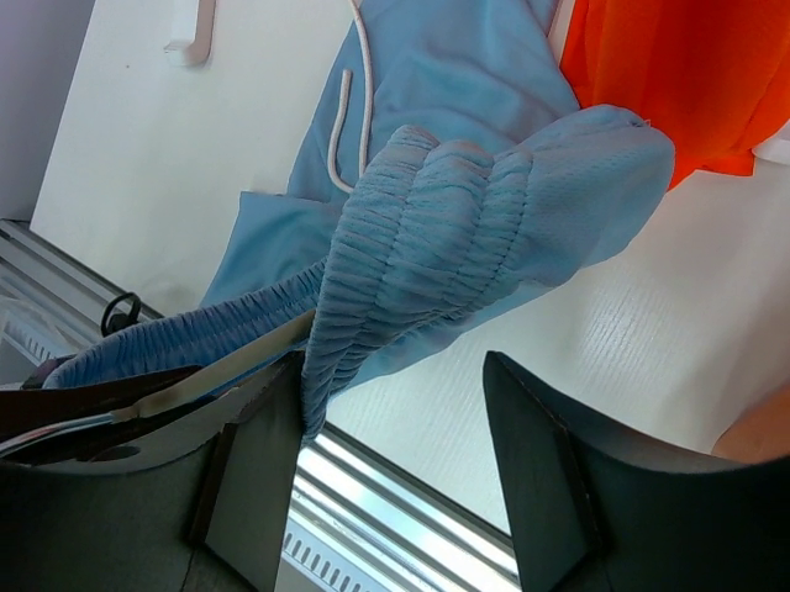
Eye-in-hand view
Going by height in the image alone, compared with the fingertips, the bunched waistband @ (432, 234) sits higher.
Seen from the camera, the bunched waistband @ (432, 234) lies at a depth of 120 millimeters.
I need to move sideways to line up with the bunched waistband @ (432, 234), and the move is 10 millimeters right.
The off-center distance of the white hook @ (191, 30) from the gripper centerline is 187 millimeters left.
